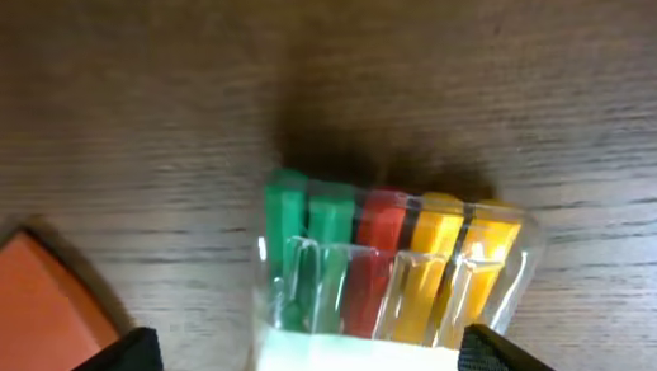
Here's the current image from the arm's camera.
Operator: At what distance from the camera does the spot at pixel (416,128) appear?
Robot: 108 millimetres
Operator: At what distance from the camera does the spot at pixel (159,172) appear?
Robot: 120 millimetres
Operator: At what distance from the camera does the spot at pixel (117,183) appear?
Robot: 123 millimetres
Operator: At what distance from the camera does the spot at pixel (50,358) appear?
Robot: 144 millimetres
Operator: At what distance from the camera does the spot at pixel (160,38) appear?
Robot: 104 millimetres
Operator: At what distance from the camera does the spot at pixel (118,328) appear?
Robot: 149 millimetres
